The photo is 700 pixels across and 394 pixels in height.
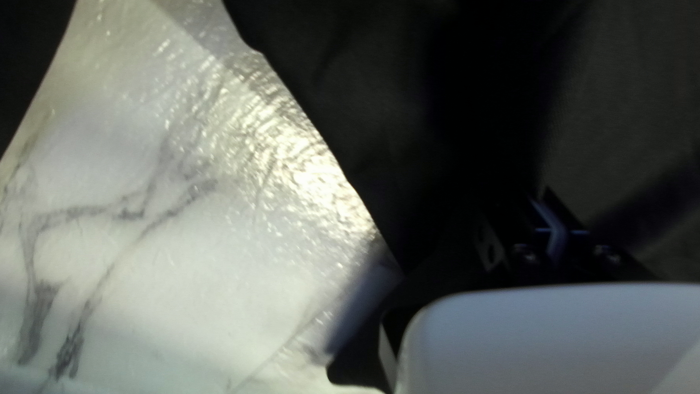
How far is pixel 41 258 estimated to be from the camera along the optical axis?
0.190m

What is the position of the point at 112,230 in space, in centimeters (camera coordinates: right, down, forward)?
(-11.3, 1.1, 18.7)

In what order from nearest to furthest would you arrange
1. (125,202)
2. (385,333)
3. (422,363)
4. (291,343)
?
(422,363), (385,333), (125,202), (291,343)

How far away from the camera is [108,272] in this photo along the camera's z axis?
0.657 feet

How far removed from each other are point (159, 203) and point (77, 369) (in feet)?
0.432

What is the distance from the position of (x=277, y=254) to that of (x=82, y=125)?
0.338 ft

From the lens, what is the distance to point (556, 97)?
144 mm

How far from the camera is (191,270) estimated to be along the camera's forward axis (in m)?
0.208

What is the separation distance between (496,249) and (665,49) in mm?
138

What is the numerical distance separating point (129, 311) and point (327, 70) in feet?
0.548

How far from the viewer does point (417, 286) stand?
21.4cm

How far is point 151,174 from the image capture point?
175 millimetres

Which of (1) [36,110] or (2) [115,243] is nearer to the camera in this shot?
(1) [36,110]

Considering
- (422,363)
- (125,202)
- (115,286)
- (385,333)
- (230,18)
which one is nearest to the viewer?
(422,363)

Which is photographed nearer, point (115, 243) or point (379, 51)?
point (379, 51)

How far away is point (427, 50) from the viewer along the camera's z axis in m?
0.162

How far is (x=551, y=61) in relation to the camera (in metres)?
0.142

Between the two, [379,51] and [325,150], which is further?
[325,150]

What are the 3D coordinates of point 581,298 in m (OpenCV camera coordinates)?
(0.046, 0.018, 0.080)

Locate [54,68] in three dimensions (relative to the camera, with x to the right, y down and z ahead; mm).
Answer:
(-110, -51, 147)

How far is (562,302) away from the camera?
80 mm

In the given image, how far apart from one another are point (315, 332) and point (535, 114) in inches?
7.00

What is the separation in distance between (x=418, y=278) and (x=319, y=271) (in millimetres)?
54
